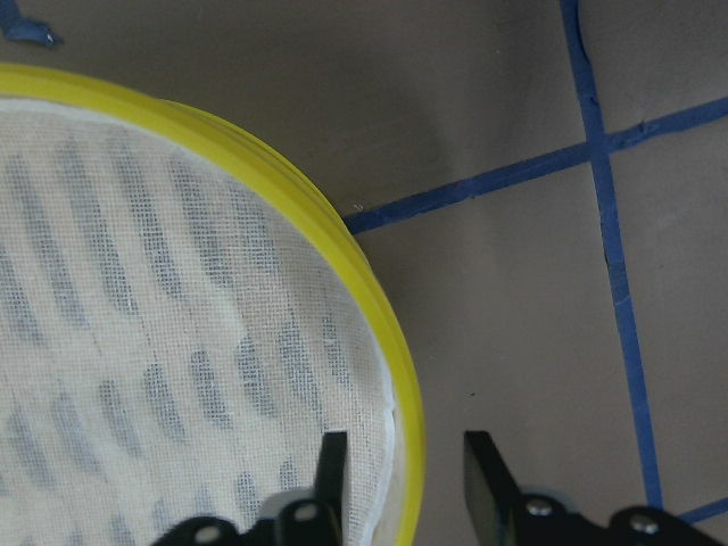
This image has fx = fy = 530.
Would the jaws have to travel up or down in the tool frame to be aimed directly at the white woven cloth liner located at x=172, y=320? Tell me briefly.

It's up in the gripper's frame.

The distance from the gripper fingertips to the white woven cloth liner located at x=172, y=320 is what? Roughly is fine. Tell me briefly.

Approximately 9 cm.

